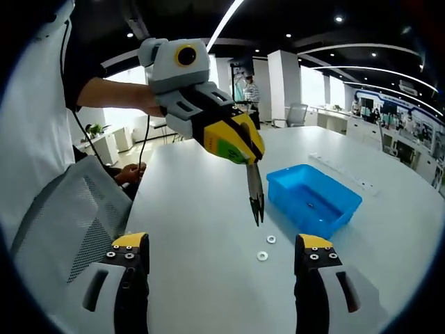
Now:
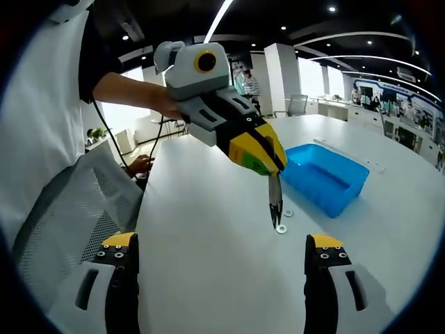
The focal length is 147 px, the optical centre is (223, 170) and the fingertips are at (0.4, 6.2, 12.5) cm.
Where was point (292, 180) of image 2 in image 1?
[280, 203]
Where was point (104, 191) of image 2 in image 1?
[95, 200]
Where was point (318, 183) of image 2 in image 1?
[306, 209]
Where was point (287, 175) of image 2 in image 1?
[275, 197]
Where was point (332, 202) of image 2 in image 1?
[318, 230]
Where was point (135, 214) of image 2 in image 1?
[124, 225]
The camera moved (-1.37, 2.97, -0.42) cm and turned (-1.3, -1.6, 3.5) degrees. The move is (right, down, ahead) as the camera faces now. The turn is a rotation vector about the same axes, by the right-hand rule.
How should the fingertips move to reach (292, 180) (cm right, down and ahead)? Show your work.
In image 1: (280, 203)
Lens distortion: too large to triangulate
Estimated depth: about 25.5 cm
Right of the camera: about 13.0 cm
Down from the camera: about 1.9 cm
From the fingertips = (right, down, depth) - fingertips = (13.0, 1.9, 25.5) - (0.4, 6.2, 12.5) = (12.6, -4.3, 13.0) cm
Would the fingertips close on that exact spot? no
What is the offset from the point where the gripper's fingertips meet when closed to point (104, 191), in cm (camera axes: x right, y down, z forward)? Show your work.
In image 1: (95, 200)
Lens distortion: too large to triangulate
Estimated depth: about 21.1 cm
Right of the camera: about -22.7 cm
Down from the camera: about 4.1 cm
From the fingertips = (right, down, depth) - fingertips = (-22.7, 4.1, 21.1) - (0.4, 6.2, 12.5) = (-23.1, -2.1, 8.6) cm
Would the fingertips close on that exact spot? no
